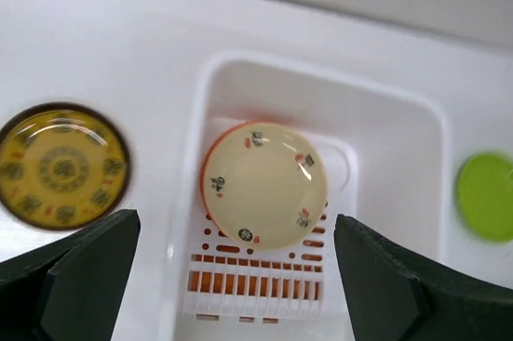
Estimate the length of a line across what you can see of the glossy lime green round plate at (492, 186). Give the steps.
True size ≈ 14.9 cm
Edge pixels: (493, 152), (493, 240)
Apparent size = 240 - 152 = 88 px
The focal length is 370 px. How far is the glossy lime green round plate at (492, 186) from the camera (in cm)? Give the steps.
Depth = focal length × true size / apparent size = 370 × 14.9 / 88 = 62.6 cm
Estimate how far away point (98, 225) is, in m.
0.123
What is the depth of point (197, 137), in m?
0.312
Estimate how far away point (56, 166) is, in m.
0.425
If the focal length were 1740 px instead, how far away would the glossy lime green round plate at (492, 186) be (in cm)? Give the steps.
Depth = focal length × true size / apparent size = 1740 × 14.9 / 88 = 294.6 cm
